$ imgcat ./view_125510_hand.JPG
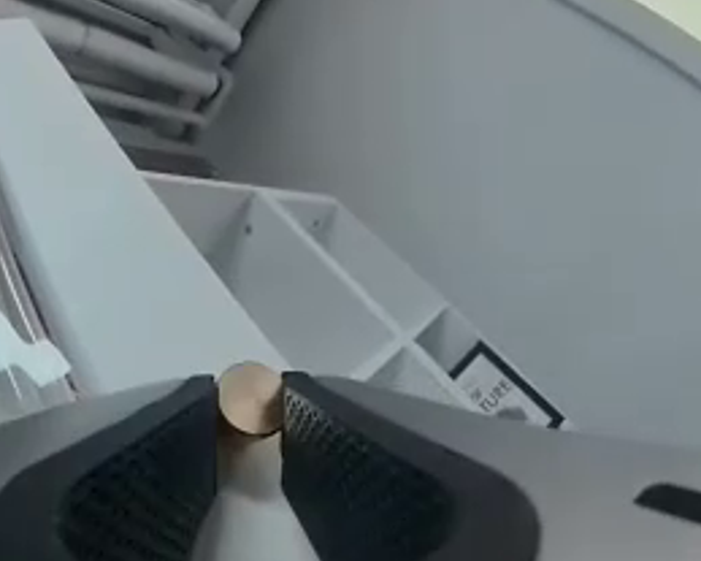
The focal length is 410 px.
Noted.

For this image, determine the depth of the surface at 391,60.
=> Around 109.3 cm.
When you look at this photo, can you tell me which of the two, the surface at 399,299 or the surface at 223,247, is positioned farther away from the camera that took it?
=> The surface at 399,299.
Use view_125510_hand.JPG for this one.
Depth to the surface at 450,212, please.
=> Around 109.5 cm.
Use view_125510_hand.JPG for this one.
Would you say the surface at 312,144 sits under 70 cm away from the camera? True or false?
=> False.
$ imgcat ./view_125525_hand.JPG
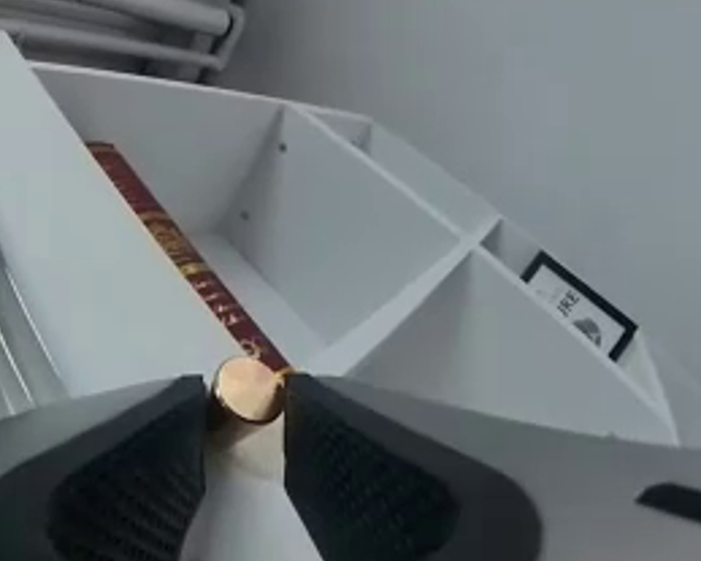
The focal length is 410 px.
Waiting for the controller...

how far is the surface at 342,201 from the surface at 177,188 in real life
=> Around 22.0 cm.
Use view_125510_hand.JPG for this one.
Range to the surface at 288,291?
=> Around 62.0 cm.
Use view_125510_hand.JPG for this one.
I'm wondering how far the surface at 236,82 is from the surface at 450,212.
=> Around 85.9 cm.
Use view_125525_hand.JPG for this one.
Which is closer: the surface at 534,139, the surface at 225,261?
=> The surface at 225,261.
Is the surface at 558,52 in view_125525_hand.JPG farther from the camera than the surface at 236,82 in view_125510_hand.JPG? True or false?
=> False.
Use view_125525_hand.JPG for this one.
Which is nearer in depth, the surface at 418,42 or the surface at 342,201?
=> The surface at 342,201.
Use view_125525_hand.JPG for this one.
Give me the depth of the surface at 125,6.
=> Around 72.1 cm.
